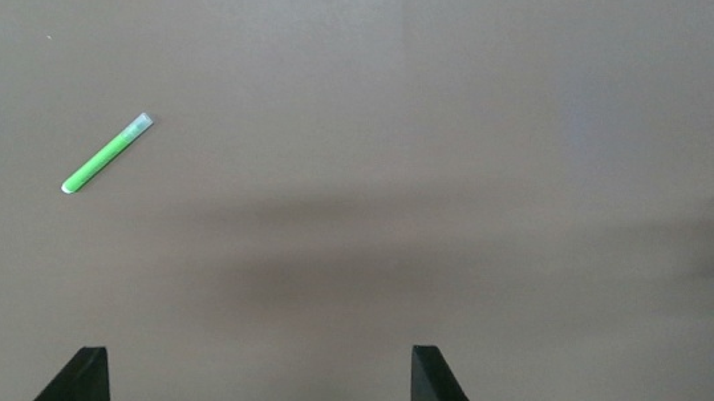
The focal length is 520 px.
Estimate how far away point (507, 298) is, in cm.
58.1
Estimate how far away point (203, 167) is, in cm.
57.9
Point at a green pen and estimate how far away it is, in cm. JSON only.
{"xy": [143, 122], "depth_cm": 57.2}
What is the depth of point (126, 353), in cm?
62.2
